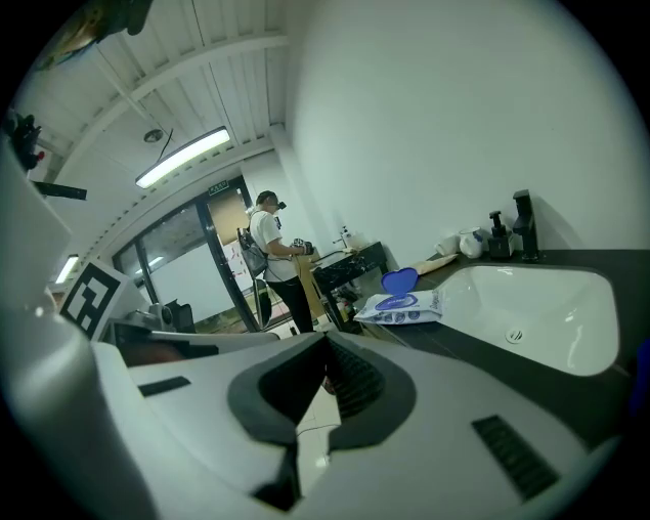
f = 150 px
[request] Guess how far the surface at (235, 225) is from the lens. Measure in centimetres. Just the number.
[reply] 216.3
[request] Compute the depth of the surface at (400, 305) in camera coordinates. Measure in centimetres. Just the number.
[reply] 33.0
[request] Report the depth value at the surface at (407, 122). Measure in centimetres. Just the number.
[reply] 42.7
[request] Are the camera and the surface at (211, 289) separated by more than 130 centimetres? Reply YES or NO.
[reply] YES.
